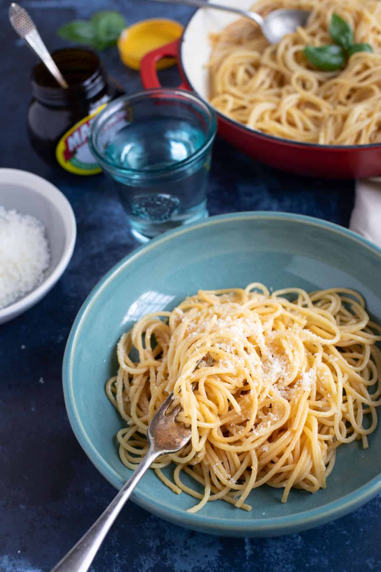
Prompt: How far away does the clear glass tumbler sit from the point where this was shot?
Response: It's 0.614 m away.

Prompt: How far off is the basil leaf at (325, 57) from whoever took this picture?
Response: Estimated at 0.639 m.

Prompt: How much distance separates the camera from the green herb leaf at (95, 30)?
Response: The green herb leaf at (95, 30) sits about 0.749 m away.

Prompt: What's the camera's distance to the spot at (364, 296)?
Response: The camera is 0.526 m from the spot at (364, 296).

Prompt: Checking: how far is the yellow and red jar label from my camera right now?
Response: Maybe 0.625 m.

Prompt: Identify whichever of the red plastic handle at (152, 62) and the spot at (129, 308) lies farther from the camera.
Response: It's the red plastic handle at (152, 62).

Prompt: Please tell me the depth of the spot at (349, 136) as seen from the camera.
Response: That's 0.602 m.

